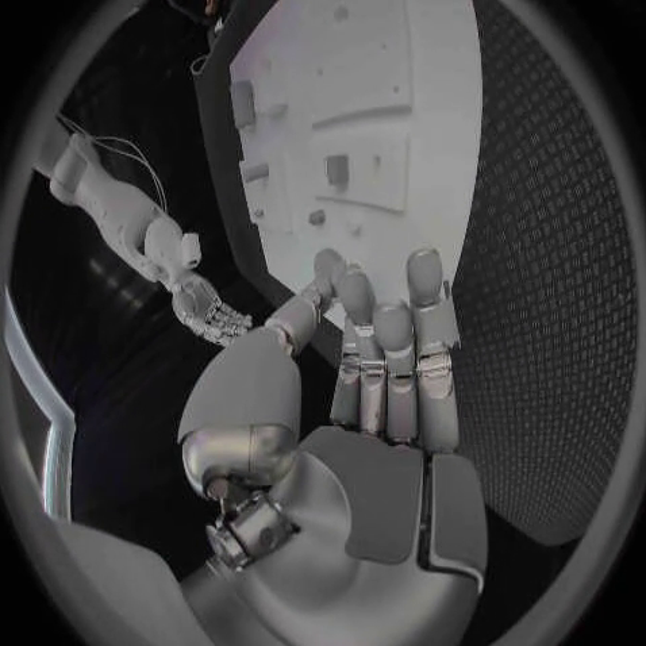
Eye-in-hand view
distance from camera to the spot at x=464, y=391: 0.16 meters
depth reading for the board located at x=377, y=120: 0.11 meters
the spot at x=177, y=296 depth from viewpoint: 0.28 meters
